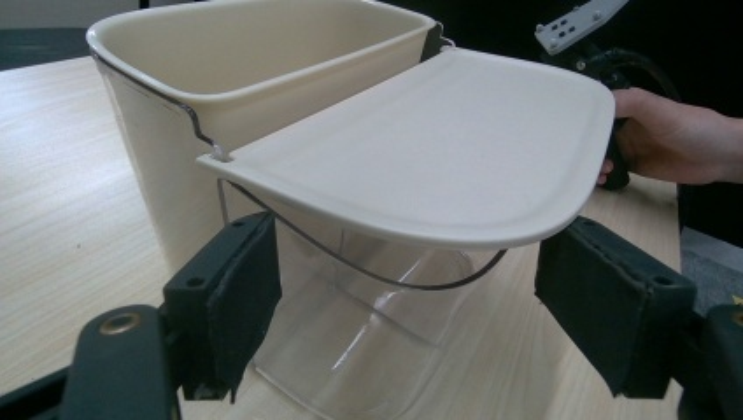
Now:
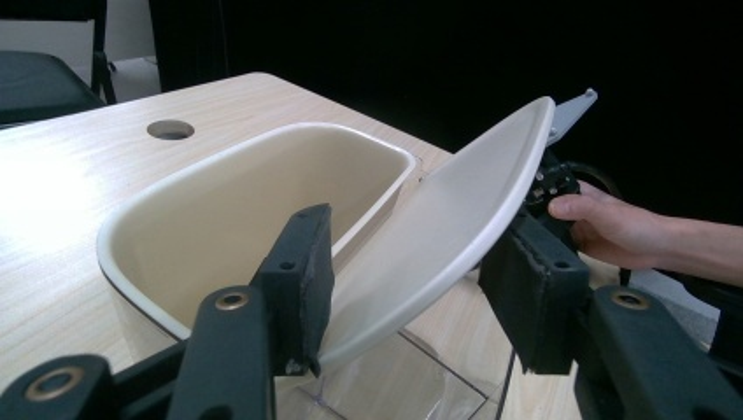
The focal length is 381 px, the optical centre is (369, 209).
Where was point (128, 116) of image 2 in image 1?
hidden
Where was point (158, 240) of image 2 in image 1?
[160, 71]
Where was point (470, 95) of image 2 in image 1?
[510, 37]
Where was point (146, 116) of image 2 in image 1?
hidden
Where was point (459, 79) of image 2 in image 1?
[498, 20]
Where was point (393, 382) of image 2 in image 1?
[415, 277]
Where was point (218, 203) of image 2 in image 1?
[224, 55]
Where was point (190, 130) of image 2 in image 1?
hidden
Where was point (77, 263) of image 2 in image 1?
[111, 165]
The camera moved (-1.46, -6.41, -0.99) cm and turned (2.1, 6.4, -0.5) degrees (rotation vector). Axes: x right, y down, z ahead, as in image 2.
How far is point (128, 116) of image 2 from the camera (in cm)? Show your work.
Same point in image 1: hidden, so can't triangulate
Depth by eye ≈ 44.7 cm
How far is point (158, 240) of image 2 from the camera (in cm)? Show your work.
Same point in image 1: (160, 71)
Lens distortion: small
Without the rotation = (160, 71) rotated by (-2.1, -6.4, 0.5) degrees = (105, 75)
Shift in y = 75 - 240 = -165 px
Pixels from centre = 75 - 209 = -134 px
Depth = (focal length * move down - pixels from centre * move ahead) / shift = (381 * (-6.41) - (-134) * (-0.99)) / (-165) = (-2442.21 - 132.66) / (-165) = -2574.87 / (-165) = 15.6 cm
